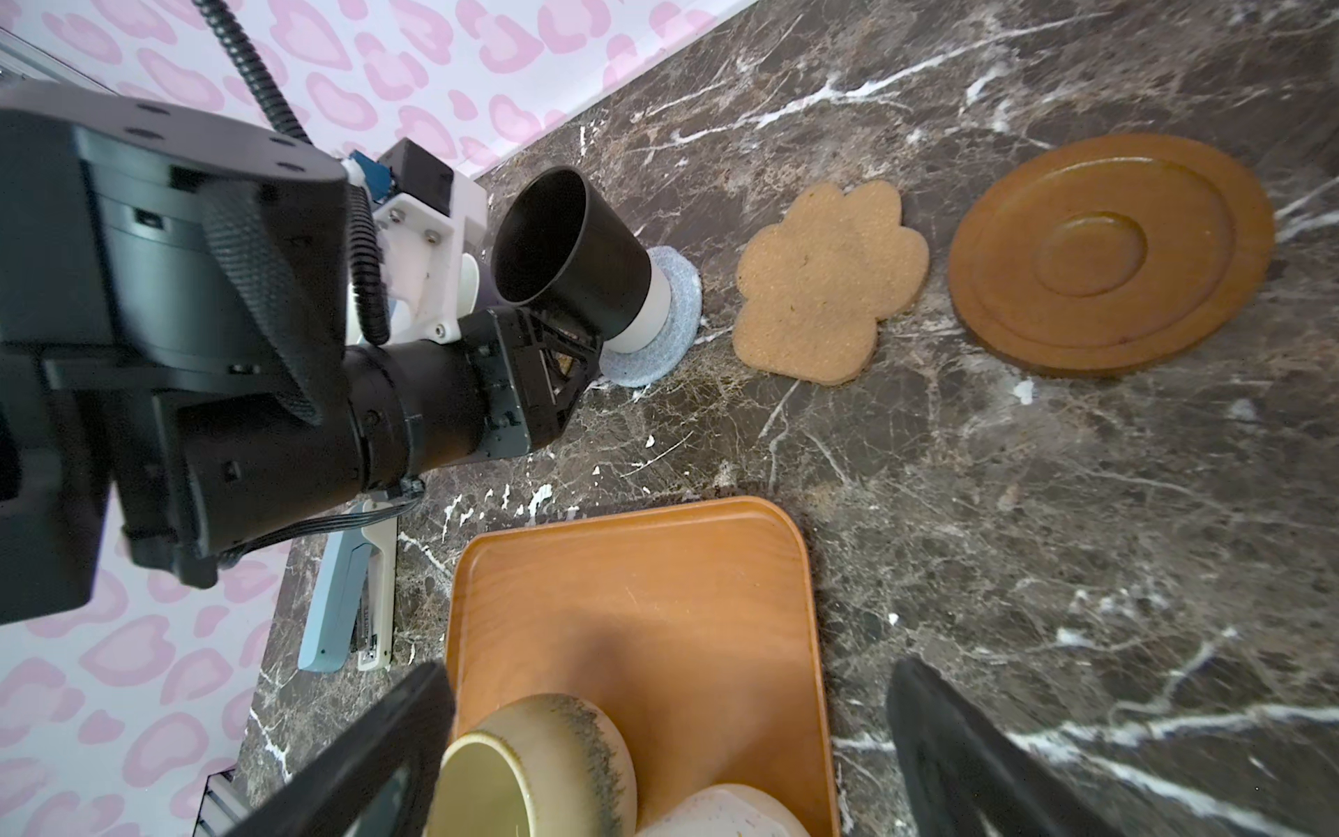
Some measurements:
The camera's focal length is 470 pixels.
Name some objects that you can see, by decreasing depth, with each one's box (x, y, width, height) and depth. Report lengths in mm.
- round gray coaster: [600, 246, 102, 142], 352 mm
- black mug: [492, 167, 160, 173], 347 mm
- flower-shaped cork coaster: [733, 181, 195, 205], 289 mm
- orange rectangular tray: [446, 497, 394, 340], 283 mm
- beige ceramic cup: [425, 694, 212, 143], 225 mm
- round wooden plate: [948, 134, 326, 242], 209 mm

